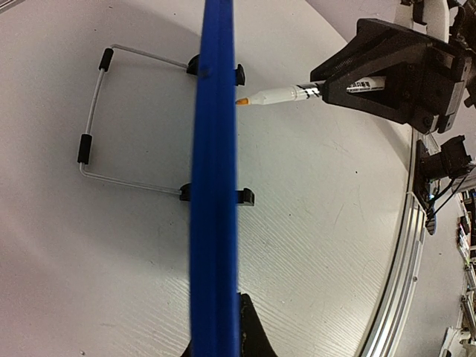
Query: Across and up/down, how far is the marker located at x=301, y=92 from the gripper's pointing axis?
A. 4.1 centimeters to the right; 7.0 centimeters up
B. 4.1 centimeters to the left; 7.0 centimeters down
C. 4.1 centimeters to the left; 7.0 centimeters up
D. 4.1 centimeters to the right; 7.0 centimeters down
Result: A
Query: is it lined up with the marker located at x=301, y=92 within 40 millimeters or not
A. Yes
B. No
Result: B
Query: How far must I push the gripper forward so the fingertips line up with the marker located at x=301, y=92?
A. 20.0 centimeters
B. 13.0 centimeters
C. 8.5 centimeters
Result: C
